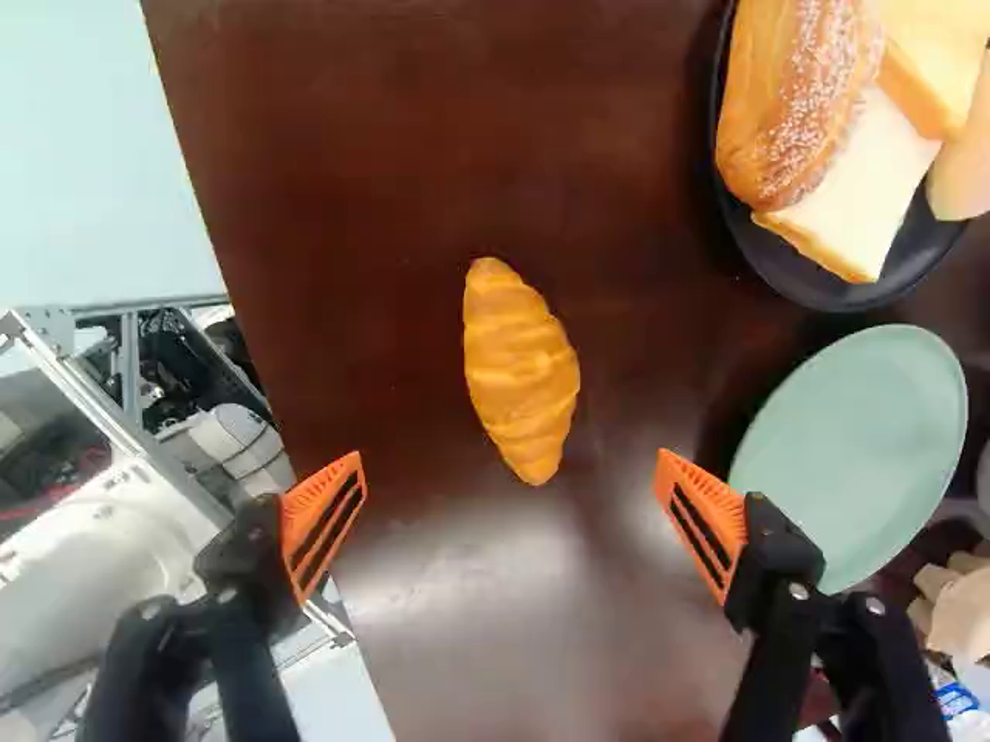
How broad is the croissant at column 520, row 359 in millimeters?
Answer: 66 millimetres
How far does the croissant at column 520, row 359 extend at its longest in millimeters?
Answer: 130 millimetres
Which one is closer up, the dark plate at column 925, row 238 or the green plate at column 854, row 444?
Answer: the dark plate
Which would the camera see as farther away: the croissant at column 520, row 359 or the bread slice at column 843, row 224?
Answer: the bread slice
